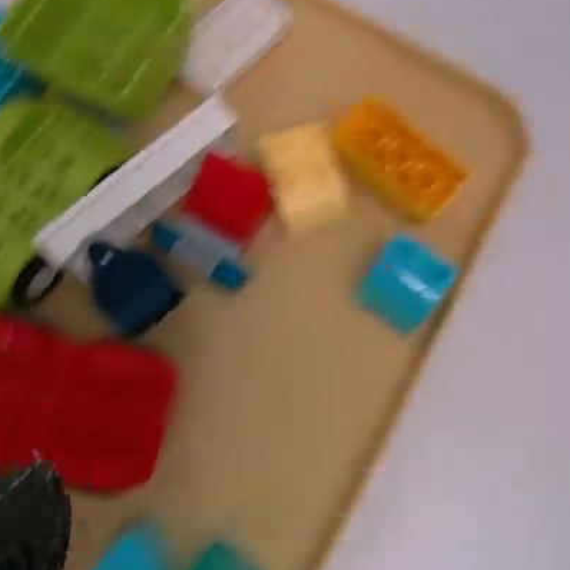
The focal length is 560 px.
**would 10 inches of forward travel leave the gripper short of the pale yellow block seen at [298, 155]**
Nope.

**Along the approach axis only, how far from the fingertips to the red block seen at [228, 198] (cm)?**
17.3

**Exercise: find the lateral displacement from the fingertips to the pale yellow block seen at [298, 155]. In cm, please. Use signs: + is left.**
1.5

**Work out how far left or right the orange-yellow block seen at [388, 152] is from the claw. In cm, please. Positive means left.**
-2.8

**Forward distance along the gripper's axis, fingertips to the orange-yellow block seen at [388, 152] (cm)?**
19.9

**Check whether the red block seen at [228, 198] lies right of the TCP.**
Nope.

